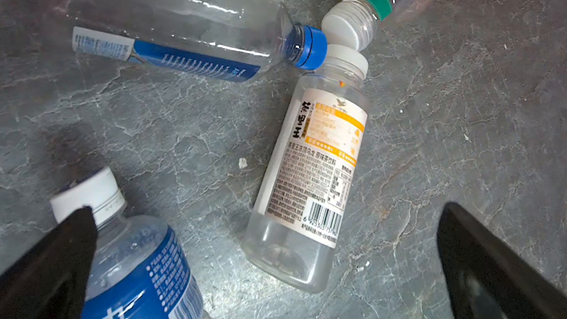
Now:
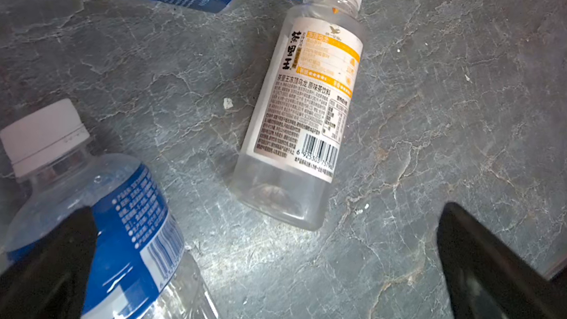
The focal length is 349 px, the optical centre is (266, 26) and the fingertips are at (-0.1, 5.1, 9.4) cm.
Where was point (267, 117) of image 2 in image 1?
[277, 183]
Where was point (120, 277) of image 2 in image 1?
out of view
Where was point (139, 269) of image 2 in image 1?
out of view
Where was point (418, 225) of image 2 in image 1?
[416, 283]
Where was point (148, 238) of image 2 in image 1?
[175, 301]
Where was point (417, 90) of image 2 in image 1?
[418, 150]
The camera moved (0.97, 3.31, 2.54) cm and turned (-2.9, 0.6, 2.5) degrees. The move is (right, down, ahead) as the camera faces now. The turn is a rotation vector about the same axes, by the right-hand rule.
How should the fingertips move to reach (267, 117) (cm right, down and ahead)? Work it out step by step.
Same point in image 1: (277, 183)
Lens distortion: small, but non-square pixels can throw off triangulation
Depth ≈ 20.3 cm
Right of the camera ≈ 0.0 cm
Down from the camera ≈ 5.0 cm
From the fingertips = (right, down, depth) − fingertips = (0.0, 5.0, 20.3) − (-0.1, 5.1, 9.4) = (0.1, -0.1, 10.9) cm
Between the fingers? no
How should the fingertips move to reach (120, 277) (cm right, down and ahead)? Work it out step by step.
Same point in image 1: out of view, so can't triangulate
Depth ≈ 13.7 cm
Right of the camera ≈ -5.8 cm
Down from the camera ≈ 9.2 cm
From the fingertips = (right, down, depth) − fingertips = (-5.8, 9.2, 13.7) − (-0.1, 5.1, 9.4) = (-5.7, 4.1, 4.3) cm
Between the fingers? no
